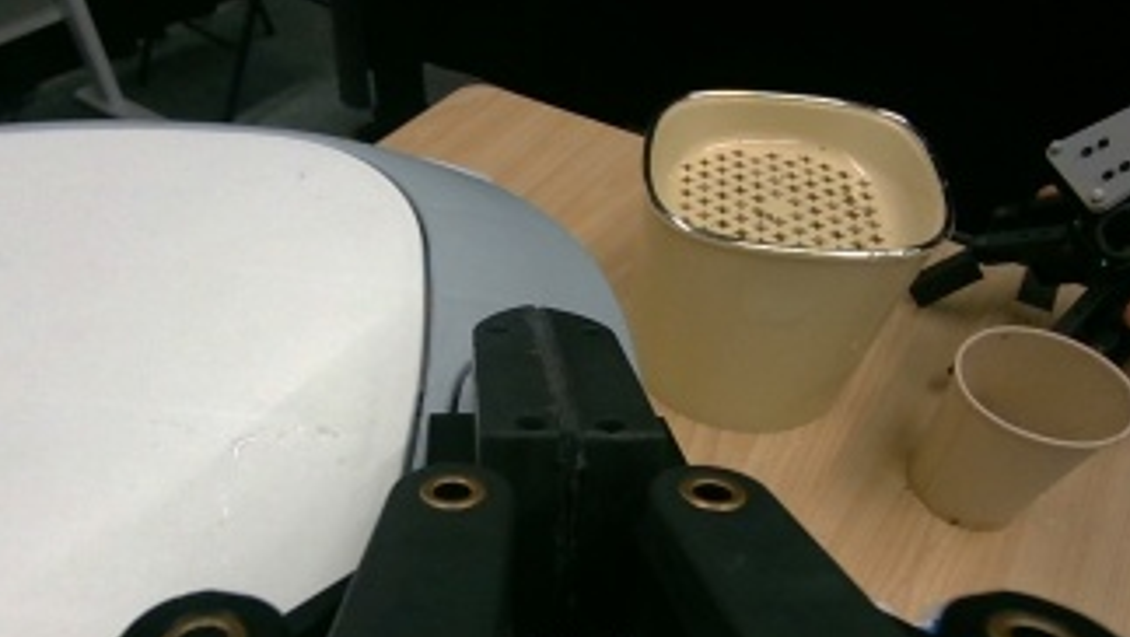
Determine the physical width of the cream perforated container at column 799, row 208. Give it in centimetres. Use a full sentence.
From the image, the width of the cream perforated container at column 799, row 208 is estimated at 12.0 centimetres.
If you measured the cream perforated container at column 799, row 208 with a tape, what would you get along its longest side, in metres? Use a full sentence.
Measured along its longest side, the cream perforated container at column 799, row 208 is about 0.186 metres.
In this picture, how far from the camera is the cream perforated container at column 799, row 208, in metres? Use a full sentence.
Looking through the camera, the cream perforated container at column 799, row 208 is about 0.389 metres away.
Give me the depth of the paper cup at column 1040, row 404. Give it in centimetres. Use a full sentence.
From where the picture was taken, the paper cup at column 1040, row 404 is about 36.9 centimetres away.
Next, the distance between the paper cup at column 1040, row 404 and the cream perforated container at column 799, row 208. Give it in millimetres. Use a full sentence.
Measured point to point, the paper cup at column 1040, row 404 and the cream perforated container at column 799, row 208 are 151 millimetres apart.
